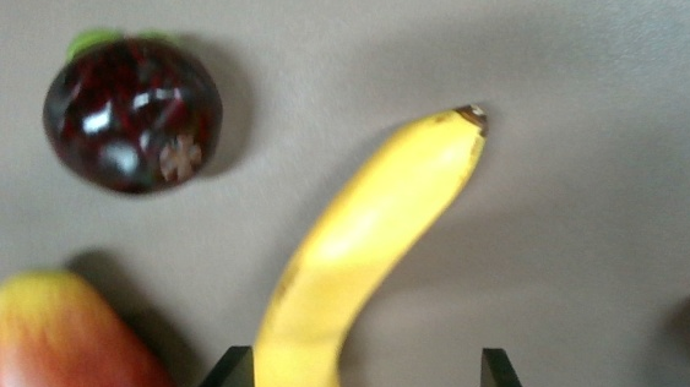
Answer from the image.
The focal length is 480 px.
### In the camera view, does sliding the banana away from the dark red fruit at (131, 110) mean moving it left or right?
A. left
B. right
B.

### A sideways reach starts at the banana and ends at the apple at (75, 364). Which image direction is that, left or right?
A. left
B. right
A.

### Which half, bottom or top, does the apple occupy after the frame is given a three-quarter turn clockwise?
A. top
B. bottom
B.

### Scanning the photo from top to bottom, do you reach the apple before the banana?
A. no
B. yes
A.

